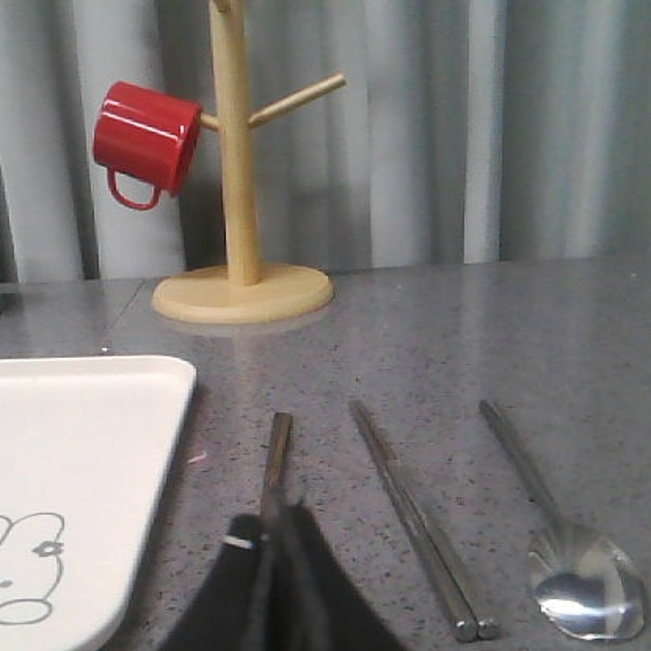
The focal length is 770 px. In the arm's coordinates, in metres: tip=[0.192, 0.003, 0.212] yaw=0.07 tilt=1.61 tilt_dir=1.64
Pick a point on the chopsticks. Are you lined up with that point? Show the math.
Chopsticks: at (414, 520)
Going straight down, the gripper lands: below the image
Error right in the image: about 0.050 m
Error up in the image: about 0.171 m
Image right, in the arm's axes = (cos(yaw), sin(yaw)) = (cos(0.07), sin(0.07)) = (0.998, 0.070)
Image up, in the arm's axes = (-sin(yaw), cos(yaw)) = (-0.070, 0.998)
Move = error right * image right + error up * image up = 0.050 * (0.998, 0.070) + 0.171 * (-0.070, 0.998) = (0.038, 0.174) m
Target = tip + move = (0.192, 0.003) + (0.038, 0.174) = (0.230, 0.177) m
Length of the move = sqrt(0.038^2 + 0.174^2) = 0.178 m
Lined up (within 0.02 m)? 0.178 >= 0.02, so no
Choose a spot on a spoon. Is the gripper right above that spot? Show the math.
Spoon: at (556, 526)
Going straight down, the gripper lands: below the image
Error right in the image: about 0.104 m
Error up in the image: about 0.169 m
Image right, in the arm's axes = (cos(yaw), sin(yaw)) = (cos(0.07), sin(0.07)) = (0.998, 0.070)
Image up, in the arm's axes = (-sin(yaw), cos(yaw)) = (-0.070, 0.998)
Move = error right * image right + error up * image up = 0.104 * (0.998, 0.070) + 0.169 * (-0.070, 0.998) = (0.092, 0.176) m
Target = tip + move = (0.192, 0.003) + (0.092, 0.176) = (0.284, 0.179) m
Length of the move = sqrt(0.092^2 + 0.176^2) = 0.199 m
Lined up (within 0.02 m)? 0.199 >= 0.02, so no
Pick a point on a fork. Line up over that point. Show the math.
Fork: at (276, 455)
Going straight down, the gripper lands: below the image
Error right in the image: about -0.004 m
Error up in the image: about 0.235 m
Image right, in the arm's axes = (cos(yaw), sin(yaw)) = (cos(0.07), sin(0.07)) = (0.998, 0.070)
Image up, in the arm's axes = (-sin(yaw), cos(yaw)) = (-0.070, 0.998)
Move = error right * image right + error up * image up = -0.004 * (0.998, 0.070) + 0.235 * (-0.070, 0.998) = (-0.020, 0.234) m
Target = tip + move = (0.192, 0.003) + (-0.020, 0.234) = (0.172, 0.237) m
Length of the move = sqrt((-0.020)^2 + 0.234^2) = 0.235 m
Lined up already (within 0.02 m)? 0.235 >= 0.02, so no
